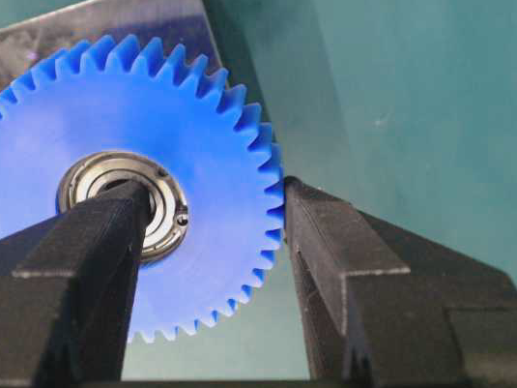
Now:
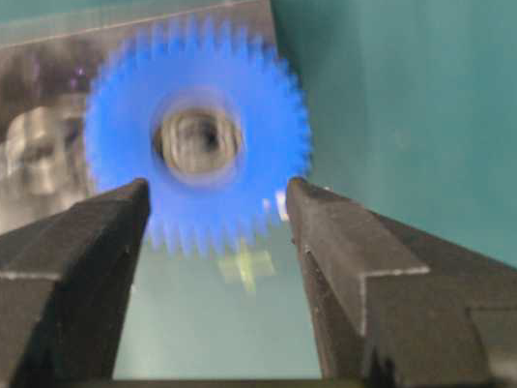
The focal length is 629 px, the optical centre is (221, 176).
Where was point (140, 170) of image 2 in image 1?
hidden
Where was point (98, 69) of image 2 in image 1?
hidden
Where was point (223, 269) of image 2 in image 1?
hidden
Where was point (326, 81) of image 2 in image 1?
[281, 62]
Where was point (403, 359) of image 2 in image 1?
on the gripper
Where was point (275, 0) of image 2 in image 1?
out of view
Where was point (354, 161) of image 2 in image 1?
[325, 149]
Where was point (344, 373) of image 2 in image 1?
on the gripper
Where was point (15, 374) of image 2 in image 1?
on the gripper
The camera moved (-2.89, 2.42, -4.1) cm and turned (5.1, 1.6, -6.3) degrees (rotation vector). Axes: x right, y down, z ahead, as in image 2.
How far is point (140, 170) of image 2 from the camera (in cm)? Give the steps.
Same point in image 1: hidden, so can't triangulate
Depth ≈ 23.4 cm
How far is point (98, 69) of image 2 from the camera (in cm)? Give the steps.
Same point in image 1: hidden, so can't triangulate
Depth ≈ 27.9 cm
